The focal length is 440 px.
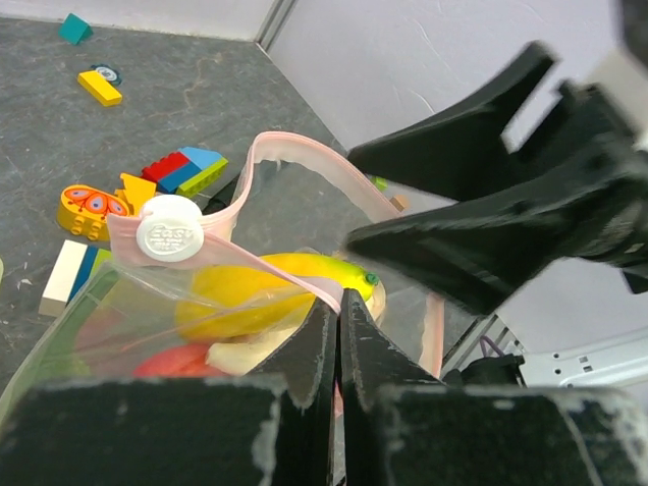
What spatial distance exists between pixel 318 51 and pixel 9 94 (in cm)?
54.9

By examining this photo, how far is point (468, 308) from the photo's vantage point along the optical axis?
218mm

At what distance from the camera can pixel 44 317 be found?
0.403 m

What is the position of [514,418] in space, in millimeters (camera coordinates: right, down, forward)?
(14, 13, 31)

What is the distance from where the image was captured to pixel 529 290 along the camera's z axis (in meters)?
0.766

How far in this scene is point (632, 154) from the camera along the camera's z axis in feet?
0.528

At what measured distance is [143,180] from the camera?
509 mm

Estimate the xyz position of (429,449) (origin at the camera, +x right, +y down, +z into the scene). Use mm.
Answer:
(7, 14, 30)

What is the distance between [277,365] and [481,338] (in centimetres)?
72.8

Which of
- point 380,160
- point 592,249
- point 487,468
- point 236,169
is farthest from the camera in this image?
point 236,169

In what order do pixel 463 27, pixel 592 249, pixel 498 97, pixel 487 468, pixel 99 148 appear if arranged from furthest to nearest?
pixel 463 27, pixel 99 148, pixel 498 97, pixel 592 249, pixel 487 468

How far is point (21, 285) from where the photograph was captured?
0.408 meters

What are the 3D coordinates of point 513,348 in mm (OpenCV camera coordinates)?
(341, 191, 774)

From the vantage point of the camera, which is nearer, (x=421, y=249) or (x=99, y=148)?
(x=421, y=249)

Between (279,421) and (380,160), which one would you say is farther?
(380,160)

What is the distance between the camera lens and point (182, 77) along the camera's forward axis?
0.712 m

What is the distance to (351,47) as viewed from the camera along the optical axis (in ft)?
2.759

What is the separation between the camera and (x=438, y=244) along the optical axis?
196 mm

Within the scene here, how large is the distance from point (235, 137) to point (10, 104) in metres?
0.285

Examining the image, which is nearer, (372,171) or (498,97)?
(498,97)

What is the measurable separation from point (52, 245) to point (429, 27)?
653 mm

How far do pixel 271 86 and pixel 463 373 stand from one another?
2.040 feet

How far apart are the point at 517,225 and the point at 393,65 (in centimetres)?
69.6
